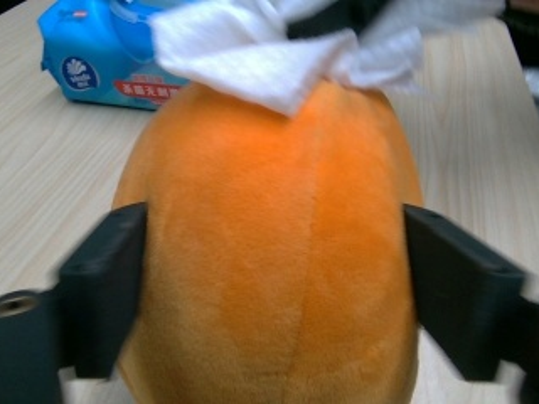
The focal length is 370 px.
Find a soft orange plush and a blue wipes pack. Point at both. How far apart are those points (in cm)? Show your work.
Soft orange plush: pixel (275, 324), depth ≈ 6.9 cm
Blue wipes pack: pixel (96, 59), depth ≈ 27.2 cm
Offset in the image plane ≈ 17.2 cm
Depth offset = 27.2 − 6.9 = 20.3 cm
Straight-line distance = √(offset in the image plane² + depth offset²) = √(17.2² + 20.3²) = 26.6 cm
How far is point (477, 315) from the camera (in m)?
0.065
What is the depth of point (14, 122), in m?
0.306
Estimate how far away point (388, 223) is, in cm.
8.2
